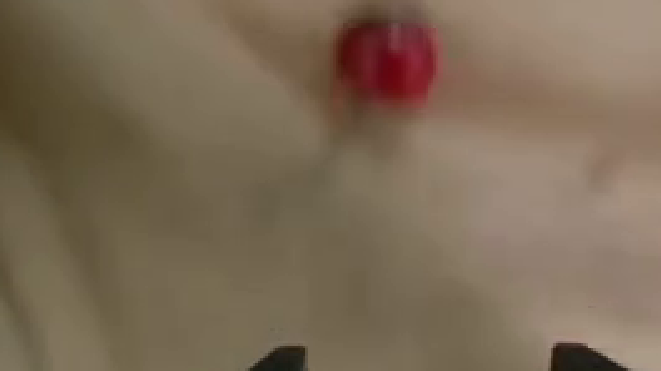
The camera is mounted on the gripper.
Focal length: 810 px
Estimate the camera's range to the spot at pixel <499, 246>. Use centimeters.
I'd say 19.7 centimeters.
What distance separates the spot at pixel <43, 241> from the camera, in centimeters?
The spot at pixel <43, 241> sits about 19.3 centimeters away.
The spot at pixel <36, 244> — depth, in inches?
It's about 7.6 inches away.
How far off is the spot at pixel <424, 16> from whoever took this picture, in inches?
Maybe 7.6 inches.
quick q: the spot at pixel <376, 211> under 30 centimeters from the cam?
yes
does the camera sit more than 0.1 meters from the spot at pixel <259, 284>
yes
